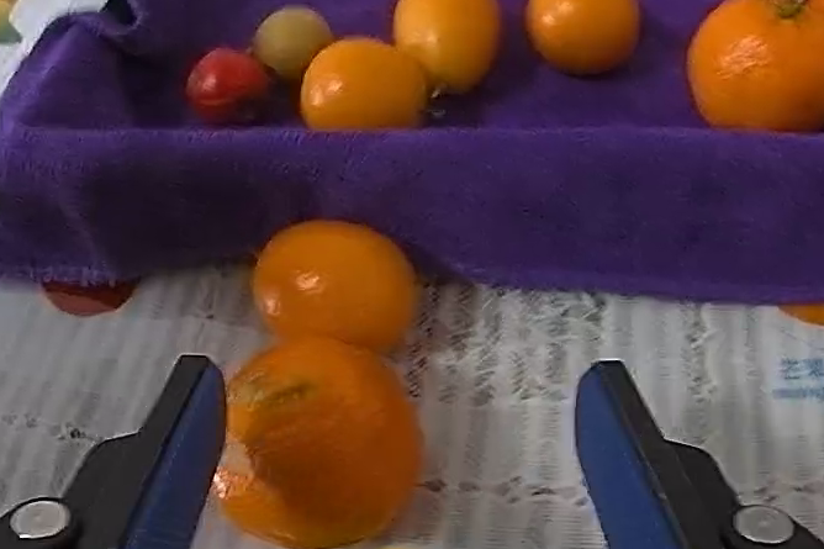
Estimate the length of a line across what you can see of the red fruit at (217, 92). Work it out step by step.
Real span ≈ 2.4 cm
Endpoints: (196, 114), (253, 57)
Span in pixels = √((253 − 196)² + (114 − 57)²) = 81 px
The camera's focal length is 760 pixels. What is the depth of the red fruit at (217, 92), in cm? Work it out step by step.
Depth = focal length × real span ÷ span in pixels = 760 × 2.4 ÷ 81 = 22.5 cm
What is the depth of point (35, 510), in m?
0.074
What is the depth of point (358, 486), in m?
0.129
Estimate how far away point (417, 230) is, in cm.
17.3
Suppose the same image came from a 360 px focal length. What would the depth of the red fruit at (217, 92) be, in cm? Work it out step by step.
Depth = focal length × real span ÷ span in pixels = 360 × 2.4 ÷ 81 = 10.7 cm
